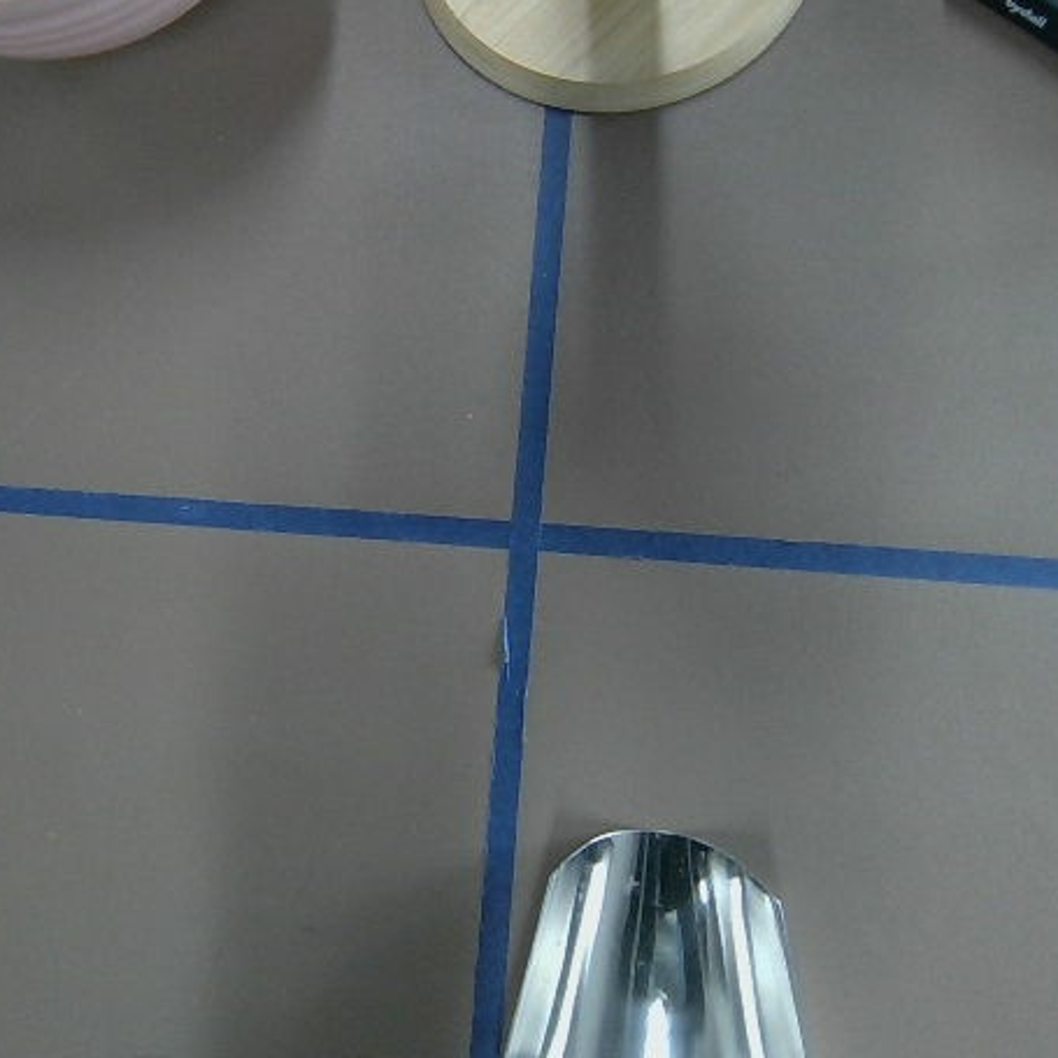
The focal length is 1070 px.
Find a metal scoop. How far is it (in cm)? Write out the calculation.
Location: (656, 954)
Opposite edges: (535, 944), (784, 944)
Size in pixels = 784 - 535 = 249 px
True size ≈ 7.6 cm
Distance = focal length × true size / size in pixels = 1070 × 7.6 / 249 = 32.7 cm
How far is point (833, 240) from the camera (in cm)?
37.6
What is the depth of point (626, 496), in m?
0.372
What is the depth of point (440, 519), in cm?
37.9
